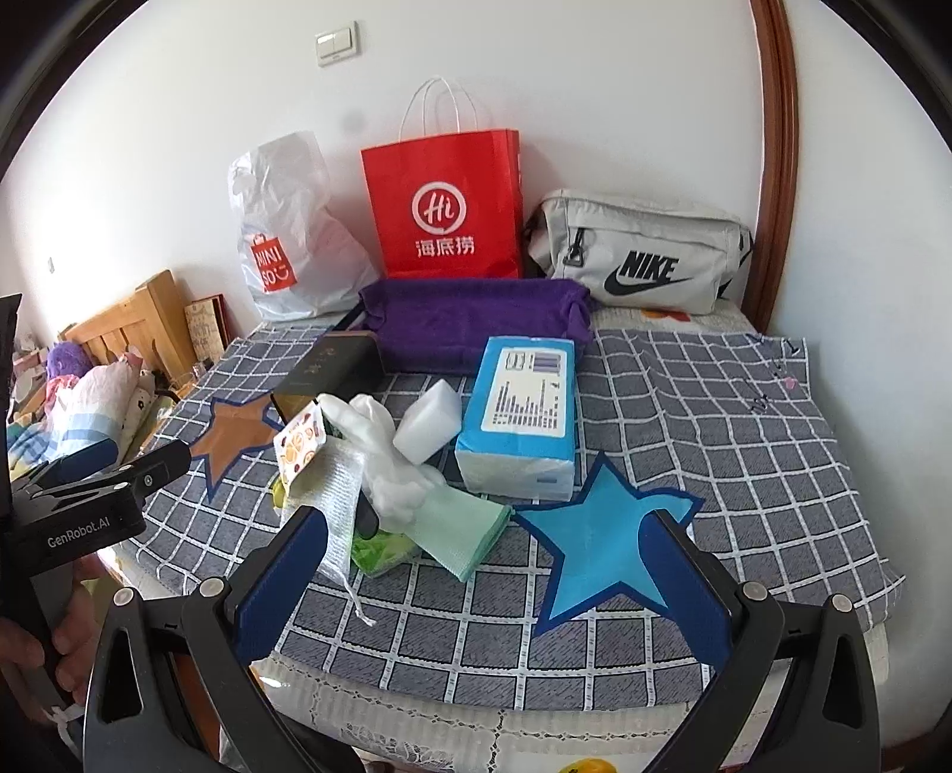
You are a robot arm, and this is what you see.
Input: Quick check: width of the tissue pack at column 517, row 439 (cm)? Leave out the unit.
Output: 8.7
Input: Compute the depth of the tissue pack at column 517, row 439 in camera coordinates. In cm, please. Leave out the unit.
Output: 26.9
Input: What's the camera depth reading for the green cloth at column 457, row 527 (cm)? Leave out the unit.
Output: 25.1
